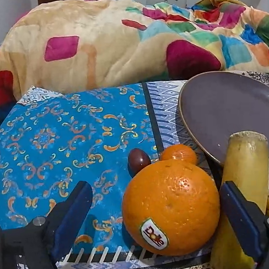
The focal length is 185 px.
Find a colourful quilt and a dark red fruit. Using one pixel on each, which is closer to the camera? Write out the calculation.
Colourful quilt: at (143, 40), depth ≈ 41.5 cm
Dark red fruit: at (139, 159), depth ≈ 15.9 cm
Depths: 15.9 < 41.5
Answer: dark red fruit
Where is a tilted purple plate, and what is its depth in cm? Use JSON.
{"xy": [241, 118], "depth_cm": 22.1}
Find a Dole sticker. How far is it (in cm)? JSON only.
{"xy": [154, 234], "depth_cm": 9.0}
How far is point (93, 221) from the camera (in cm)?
13.1
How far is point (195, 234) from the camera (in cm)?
9.2
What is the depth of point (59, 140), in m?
0.181
